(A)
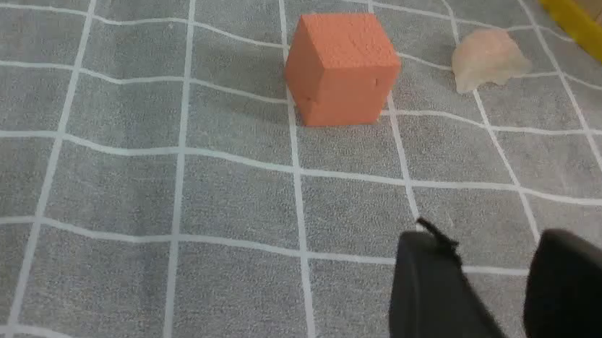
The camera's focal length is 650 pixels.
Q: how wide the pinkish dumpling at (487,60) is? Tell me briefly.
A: Just about 0.034 meters.
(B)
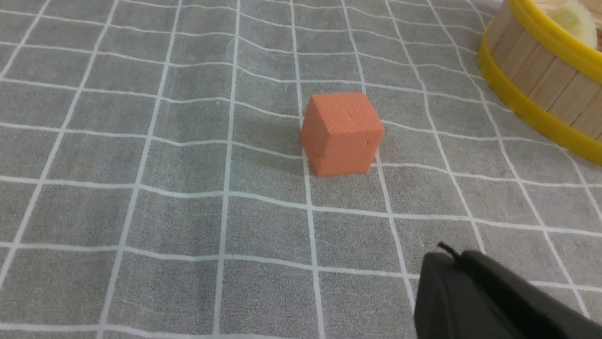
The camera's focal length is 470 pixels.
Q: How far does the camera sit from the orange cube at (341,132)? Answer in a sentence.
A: The depth is 0.263 meters.
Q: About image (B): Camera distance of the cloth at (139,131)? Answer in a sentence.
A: It's about 0.283 meters away.
